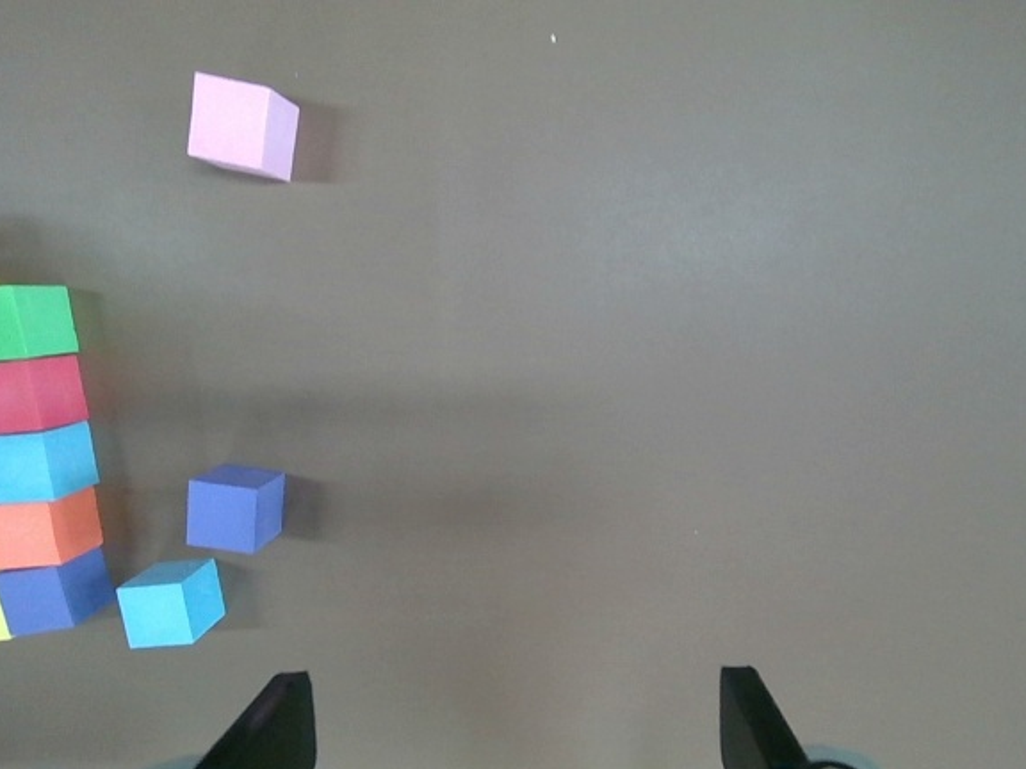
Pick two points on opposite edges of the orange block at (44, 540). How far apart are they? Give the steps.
Physical size ≈ 5.8 cm
Edges: (38, 502), (49, 565)
Size in pixels = √((49 − 38)² + (565 − 502)²) = 64 px
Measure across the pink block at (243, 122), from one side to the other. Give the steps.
Physical size ≈ 6.6 cm
Edges: (233, 170), (251, 85)
Size in pixels = √((251 − 233)² + (170 − 85)²) = 87 px
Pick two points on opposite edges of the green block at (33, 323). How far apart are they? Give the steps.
Physical size ≈ 6.1 cm
Edges: (33, 285), (33, 356)
Size in pixels = 356 − 285 = 71 px
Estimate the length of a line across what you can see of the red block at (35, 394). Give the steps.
Physical size ≈ 5.9 cm
Edges: (33, 360), (39, 429)
Size in pixels = √((39 − 33)² + (429 − 360)²) = 69 px
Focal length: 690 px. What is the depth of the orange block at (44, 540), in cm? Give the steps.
Distance from the camera = focal length × physical size ÷ size in pixels = 690 × 5.8 ÷ 64 = 62.5 cm
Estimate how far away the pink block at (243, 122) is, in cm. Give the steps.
Distance from the camera = focal length × physical size ÷ size in pixels = 690 × 6.6 ÷ 87 = 52.3 cm
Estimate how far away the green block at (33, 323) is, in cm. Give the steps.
Distance from the camera = focal length × physical size ÷ size in pixels = 690 × 6.1 ÷ 71 = 59.3 cm
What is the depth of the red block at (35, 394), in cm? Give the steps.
Distance from the camera = focal length × physical size ÷ size in pixels = 690 × 5.9 ÷ 69 = 59.0 cm
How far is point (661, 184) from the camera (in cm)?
59.4
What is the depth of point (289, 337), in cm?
62.6
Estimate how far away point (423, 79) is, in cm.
58.2
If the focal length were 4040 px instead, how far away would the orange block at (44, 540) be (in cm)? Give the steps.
Distance from the camera = focal length × physical size ÷ size in pixels = 4040 × 5.8 ÷ 64 = 366.1 cm
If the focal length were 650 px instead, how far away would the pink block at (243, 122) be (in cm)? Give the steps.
Distance from the camera = focal length × physical size ÷ size in pixels = 650 × 6.6 ÷ 87 = 49.3 cm
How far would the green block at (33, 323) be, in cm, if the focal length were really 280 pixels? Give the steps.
Distance from the camera = focal length × physical size ÷ size in pixels = 280 × 6.1 ÷ 71 = 24.1 cm
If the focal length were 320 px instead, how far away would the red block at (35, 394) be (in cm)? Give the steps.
Distance from the camera = focal length × physical size ÷ size in pixels = 320 × 5.9 ÷ 69 = 27.4 cm
